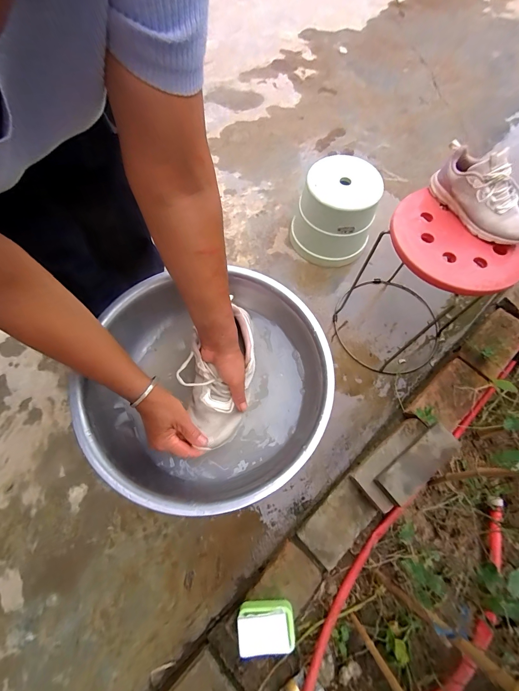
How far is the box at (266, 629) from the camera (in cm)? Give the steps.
Edge pixels: (266, 599), (266, 657)
Physical size ≈ 12.5 cm
Size in the image = 657 - 599 = 58 px
Focal length ≈ 300 px
Depth = focal length · physical size / size in the image = 300 · 12.5 / 58 = 64.7 cm
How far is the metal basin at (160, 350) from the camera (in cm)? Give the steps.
Edge pixels: (68, 389), (335, 389)
Physical size ≈ 41.4 cm
Size in the image = 335 - 68 = 267 px
Depth = focal length · physical size / size in the image = 300 · 41.4 / 267 = 46.5 cm
